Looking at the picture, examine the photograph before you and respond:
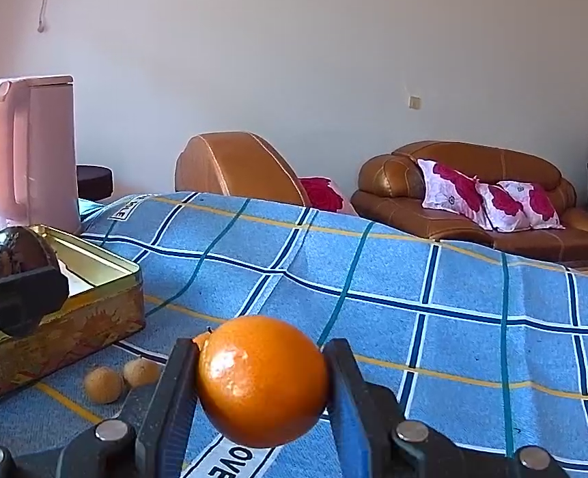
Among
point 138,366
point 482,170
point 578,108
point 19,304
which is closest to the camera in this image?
point 19,304

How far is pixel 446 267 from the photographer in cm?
39.2

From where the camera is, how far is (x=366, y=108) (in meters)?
2.751

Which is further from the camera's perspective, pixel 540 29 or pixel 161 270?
pixel 540 29

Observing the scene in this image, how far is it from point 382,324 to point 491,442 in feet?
0.500

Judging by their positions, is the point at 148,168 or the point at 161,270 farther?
the point at 148,168

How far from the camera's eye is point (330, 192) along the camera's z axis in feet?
7.032

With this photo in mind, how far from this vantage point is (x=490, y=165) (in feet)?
9.240

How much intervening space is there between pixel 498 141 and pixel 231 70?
2.189 m

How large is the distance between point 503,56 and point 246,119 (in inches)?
87.04

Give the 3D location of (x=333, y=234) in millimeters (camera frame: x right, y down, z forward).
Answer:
(43, -5, 455)

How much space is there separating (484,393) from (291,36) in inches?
102.50

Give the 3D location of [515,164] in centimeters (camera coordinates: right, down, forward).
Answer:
(172.3, -56.8, 289.7)

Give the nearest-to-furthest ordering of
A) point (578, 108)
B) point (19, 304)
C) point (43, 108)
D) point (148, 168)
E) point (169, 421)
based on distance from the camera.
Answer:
point (169, 421) < point (19, 304) < point (43, 108) < point (148, 168) < point (578, 108)

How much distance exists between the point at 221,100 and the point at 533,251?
83.25 inches

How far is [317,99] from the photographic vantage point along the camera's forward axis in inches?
103.95

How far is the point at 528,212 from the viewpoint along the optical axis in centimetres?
251.5

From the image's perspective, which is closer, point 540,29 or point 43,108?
point 43,108

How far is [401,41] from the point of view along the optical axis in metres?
2.670

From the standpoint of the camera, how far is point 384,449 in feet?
0.235

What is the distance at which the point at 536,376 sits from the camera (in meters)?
0.284

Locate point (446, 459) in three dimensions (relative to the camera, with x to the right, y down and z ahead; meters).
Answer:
(0.030, 0.041, 0.067)

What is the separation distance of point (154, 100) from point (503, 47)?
2756 millimetres
